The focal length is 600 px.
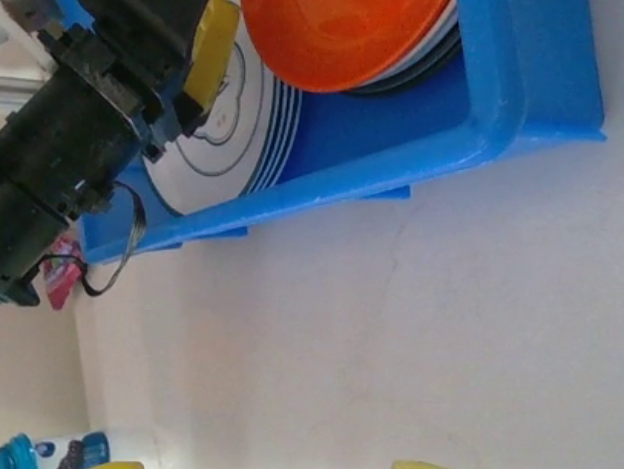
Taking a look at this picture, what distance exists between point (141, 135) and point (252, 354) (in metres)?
0.225

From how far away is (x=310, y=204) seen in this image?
0.251 metres

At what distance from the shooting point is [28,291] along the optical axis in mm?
287

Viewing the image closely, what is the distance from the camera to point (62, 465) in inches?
25.63

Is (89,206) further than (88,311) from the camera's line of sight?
No

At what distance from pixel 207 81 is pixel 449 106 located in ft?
0.450

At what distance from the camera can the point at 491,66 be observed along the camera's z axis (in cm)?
18.5

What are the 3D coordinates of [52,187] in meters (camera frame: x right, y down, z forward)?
(-0.117, -0.021, 0.264)

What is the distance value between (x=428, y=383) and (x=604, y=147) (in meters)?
0.146

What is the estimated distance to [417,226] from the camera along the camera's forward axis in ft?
1.081

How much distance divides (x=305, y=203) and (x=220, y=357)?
279 mm

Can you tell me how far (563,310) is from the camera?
270mm

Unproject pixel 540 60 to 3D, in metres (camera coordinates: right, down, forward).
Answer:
(0.079, -0.060, 0.220)

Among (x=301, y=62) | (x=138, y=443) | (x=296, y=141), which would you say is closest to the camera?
(x=301, y=62)

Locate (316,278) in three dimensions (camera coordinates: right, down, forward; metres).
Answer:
(0.002, 0.029, 0.392)

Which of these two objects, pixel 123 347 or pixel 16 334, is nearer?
pixel 123 347

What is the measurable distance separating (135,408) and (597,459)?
49.4 cm

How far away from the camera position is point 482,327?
301 mm

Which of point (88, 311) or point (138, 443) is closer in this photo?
point (138, 443)

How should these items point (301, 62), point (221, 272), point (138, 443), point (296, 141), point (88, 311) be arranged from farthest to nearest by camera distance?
point (88, 311)
point (138, 443)
point (221, 272)
point (296, 141)
point (301, 62)

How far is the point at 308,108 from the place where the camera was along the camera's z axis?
0.379 meters

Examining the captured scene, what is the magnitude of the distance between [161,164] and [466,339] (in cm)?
27.2

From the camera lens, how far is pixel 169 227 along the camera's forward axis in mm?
343
